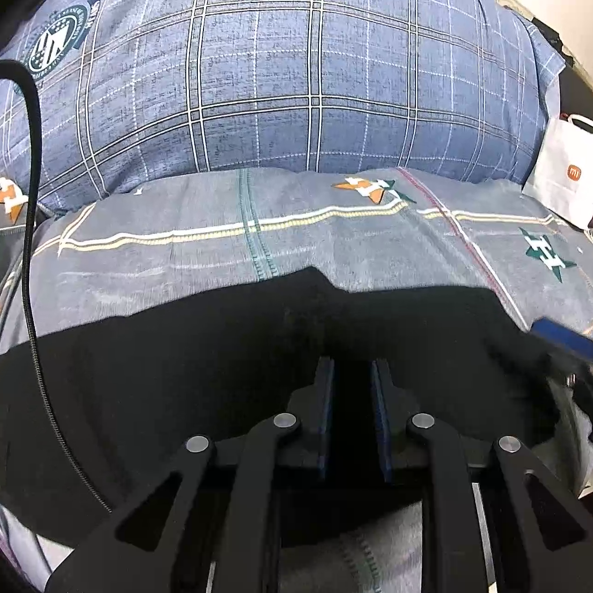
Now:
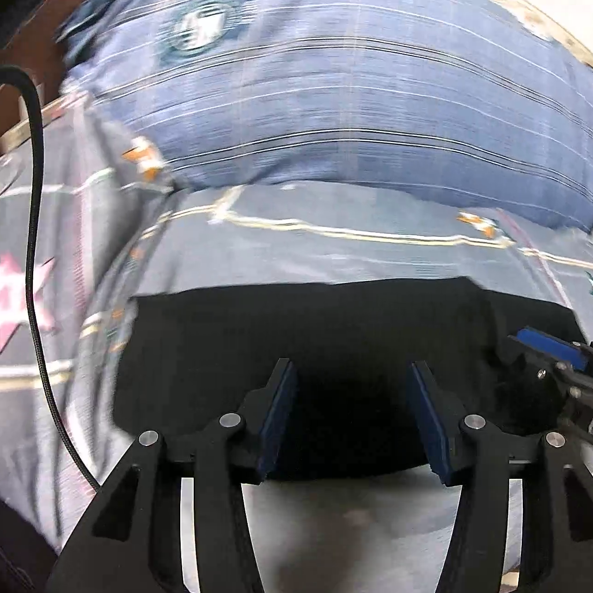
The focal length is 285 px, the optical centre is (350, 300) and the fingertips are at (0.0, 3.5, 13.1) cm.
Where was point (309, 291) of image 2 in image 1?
[103, 330]
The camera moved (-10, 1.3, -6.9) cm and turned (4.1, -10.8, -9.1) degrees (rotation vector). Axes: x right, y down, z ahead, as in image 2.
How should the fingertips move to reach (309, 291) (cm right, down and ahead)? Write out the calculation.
Same point in image 1: (103, 330)
Lens distortion: too large to triangulate
Depth ≈ 21.6 cm
Right of the camera = (x − centre x) × depth ÷ focal length = (309 − 350) × 21.6 ÷ 285 = -3.1 cm
Down from the camera = (y − centre y) × depth ÷ focal length = (291 − 300) × 21.6 ÷ 285 = -0.7 cm
From the fingertips = (right, down, depth) − fingertips = (-3.1, -0.7, 21.6) − (0.0, 3.5, 13.1) = (-3.1, -4.2, 8.5) cm
Is that point where the fingertips would close? no
